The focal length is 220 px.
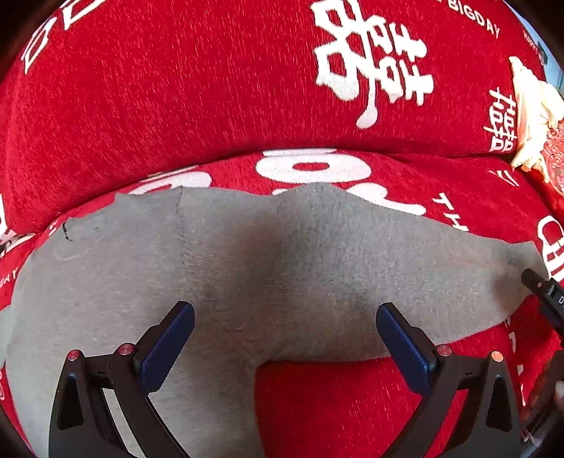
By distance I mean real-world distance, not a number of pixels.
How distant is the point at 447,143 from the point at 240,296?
36.8cm

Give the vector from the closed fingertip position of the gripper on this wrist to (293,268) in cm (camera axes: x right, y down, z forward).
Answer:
(0.7, -1.5, 2.2)

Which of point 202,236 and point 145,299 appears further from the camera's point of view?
point 202,236

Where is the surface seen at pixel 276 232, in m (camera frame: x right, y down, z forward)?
(-0.006, -0.006, 0.170)

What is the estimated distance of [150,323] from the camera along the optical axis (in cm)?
13.0

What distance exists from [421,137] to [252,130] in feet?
0.783

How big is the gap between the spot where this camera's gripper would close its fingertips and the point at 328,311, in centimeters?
3.1

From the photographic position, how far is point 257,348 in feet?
0.391

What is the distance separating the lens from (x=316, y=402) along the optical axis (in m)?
0.104

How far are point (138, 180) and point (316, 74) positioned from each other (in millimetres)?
273

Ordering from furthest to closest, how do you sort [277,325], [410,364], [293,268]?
[293,268] > [277,325] > [410,364]

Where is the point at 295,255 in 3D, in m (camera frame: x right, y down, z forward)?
(0.008, 0.011, 0.157)

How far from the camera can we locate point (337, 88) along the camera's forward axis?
0.192 meters

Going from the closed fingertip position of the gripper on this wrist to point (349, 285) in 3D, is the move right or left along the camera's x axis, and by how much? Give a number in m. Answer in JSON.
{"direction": "right", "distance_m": 0.046}

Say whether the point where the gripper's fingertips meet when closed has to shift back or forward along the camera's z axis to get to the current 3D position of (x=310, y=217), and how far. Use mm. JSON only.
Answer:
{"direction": "forward", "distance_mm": 38}

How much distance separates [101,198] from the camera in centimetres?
24.8

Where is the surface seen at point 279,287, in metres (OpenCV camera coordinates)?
(-0.003, 0.032, 0.145)

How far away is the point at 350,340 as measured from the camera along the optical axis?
0.123 meters

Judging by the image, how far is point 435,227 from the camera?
188 mm

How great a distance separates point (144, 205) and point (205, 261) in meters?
0.120

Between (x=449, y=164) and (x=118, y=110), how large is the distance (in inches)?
18.25

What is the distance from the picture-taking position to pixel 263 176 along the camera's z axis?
242mm

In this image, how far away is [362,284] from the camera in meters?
0.145

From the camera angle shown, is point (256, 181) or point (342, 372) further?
point (256, 181)

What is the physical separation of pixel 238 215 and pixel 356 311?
4.93 inches

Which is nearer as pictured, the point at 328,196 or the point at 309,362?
the point at 309,362

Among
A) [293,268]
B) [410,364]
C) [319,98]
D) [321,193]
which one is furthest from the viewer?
[319,98]
